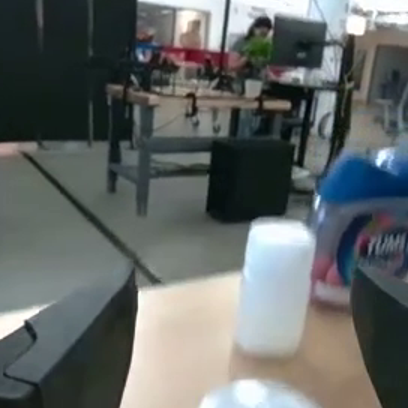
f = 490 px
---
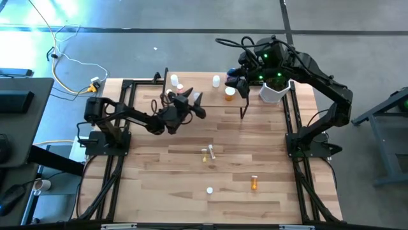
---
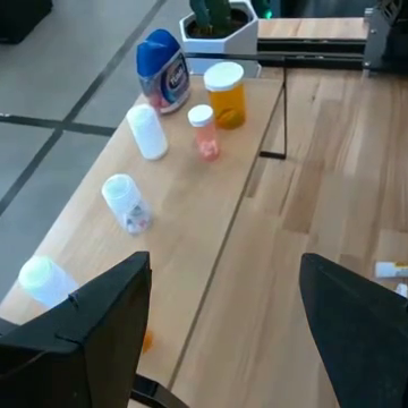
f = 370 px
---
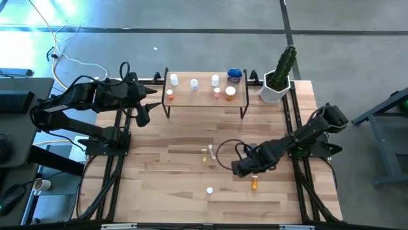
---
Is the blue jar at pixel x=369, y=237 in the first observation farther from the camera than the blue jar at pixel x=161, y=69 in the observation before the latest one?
no
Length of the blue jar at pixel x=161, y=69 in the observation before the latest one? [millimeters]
96mm
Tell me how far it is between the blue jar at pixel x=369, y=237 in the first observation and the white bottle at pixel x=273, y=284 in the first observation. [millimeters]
79mm
